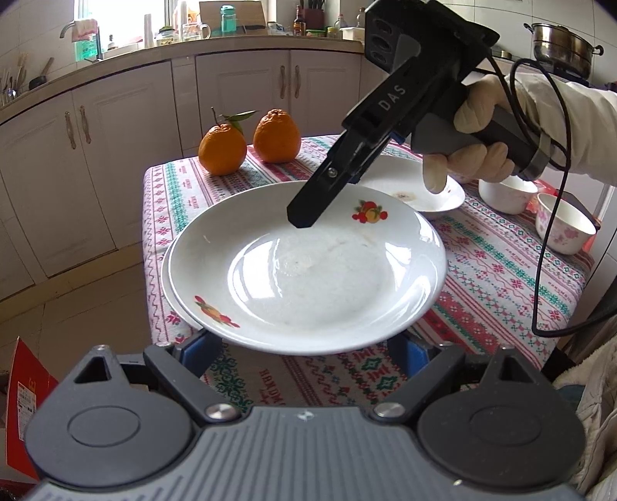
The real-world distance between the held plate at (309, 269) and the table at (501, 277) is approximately 0.214 m.
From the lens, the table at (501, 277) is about 0.254 m away.
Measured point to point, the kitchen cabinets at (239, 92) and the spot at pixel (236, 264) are 1.008 m apart.
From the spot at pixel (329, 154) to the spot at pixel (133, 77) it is 0.985 m.
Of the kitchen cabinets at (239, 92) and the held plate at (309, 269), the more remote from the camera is the kitchen cabinets.
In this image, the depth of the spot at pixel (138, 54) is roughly 0.642 m.
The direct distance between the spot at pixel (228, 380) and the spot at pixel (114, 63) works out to 1.019 m.
